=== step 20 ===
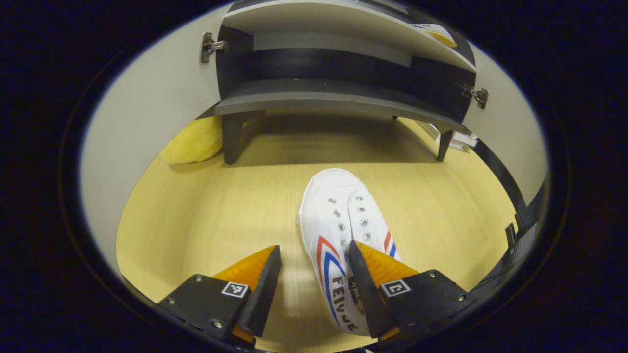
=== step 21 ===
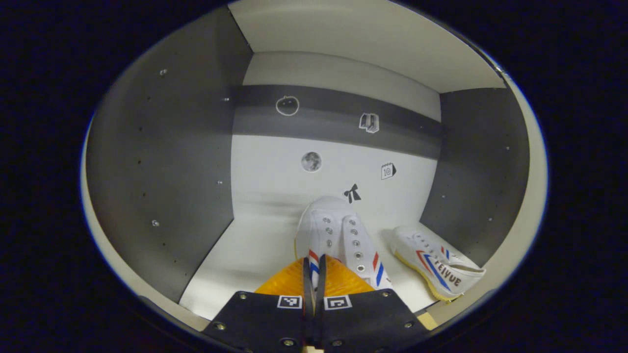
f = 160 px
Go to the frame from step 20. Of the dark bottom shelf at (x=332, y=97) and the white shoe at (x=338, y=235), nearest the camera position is the white shoe.
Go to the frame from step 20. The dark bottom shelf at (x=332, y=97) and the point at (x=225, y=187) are 200 millimetres apart.
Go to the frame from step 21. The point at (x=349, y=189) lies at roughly 353 millimetres from the camera.
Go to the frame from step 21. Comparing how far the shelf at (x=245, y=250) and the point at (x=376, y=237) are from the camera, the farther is the point at (x=376, y=237).
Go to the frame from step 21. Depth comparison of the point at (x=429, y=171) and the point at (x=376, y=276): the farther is the point at (x=429, y=171).
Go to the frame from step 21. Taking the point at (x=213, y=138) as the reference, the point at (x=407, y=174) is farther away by 140 millimetres.
